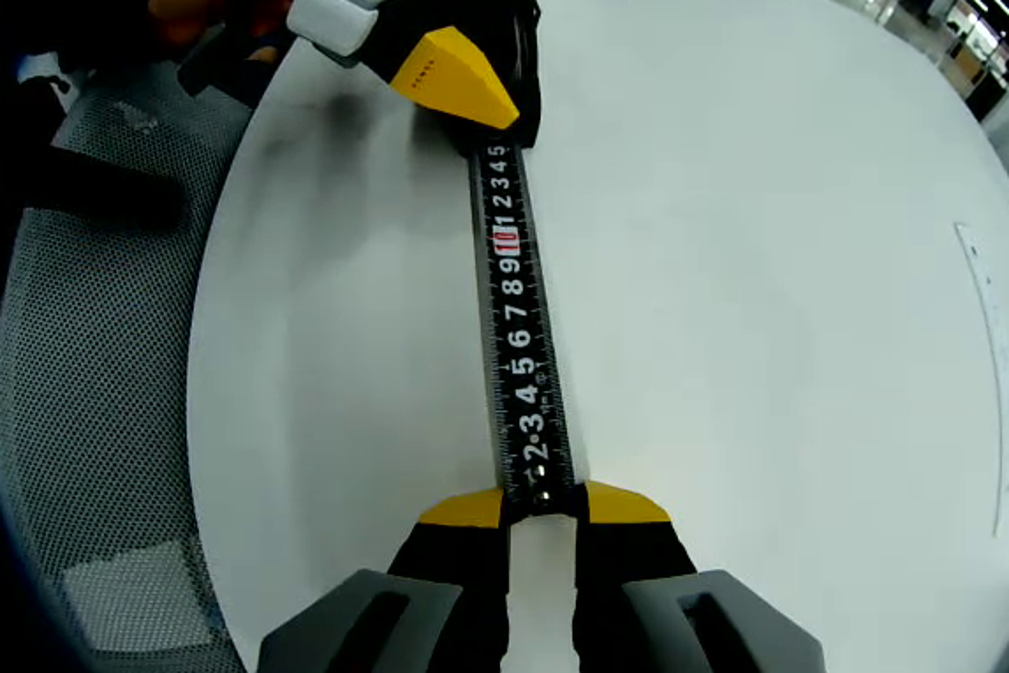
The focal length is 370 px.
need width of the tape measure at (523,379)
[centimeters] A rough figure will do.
approx. 2 cm
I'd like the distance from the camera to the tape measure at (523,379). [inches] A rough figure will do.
approx. 5 in
